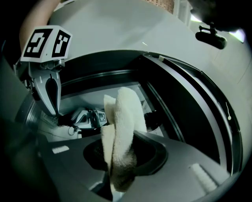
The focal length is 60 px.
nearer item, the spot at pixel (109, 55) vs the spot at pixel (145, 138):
the spot at pixel (145, 138)
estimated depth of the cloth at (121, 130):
8 cm
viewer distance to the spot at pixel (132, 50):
24 cm
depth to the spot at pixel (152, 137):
6 cm
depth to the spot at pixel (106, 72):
28 cm
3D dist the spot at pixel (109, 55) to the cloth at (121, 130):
29 cm
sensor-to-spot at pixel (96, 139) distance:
6 cm
